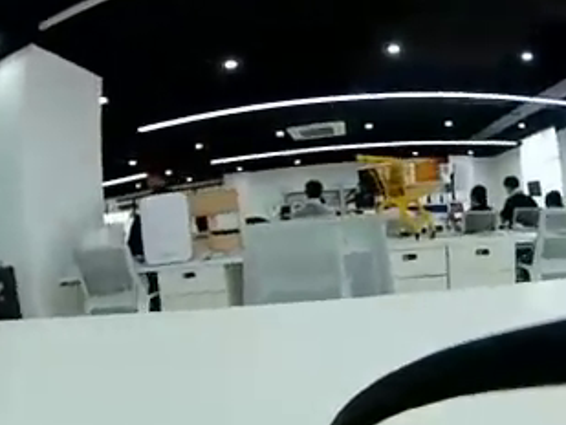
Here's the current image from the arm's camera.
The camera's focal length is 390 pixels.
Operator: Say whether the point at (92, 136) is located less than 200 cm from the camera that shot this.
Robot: No
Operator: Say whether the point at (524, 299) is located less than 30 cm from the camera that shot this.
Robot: No
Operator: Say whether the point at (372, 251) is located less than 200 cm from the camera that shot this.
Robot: Yes
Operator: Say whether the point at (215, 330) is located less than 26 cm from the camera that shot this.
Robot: No
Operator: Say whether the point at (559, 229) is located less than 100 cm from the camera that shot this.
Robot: No
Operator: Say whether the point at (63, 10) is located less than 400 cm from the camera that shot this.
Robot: Yes
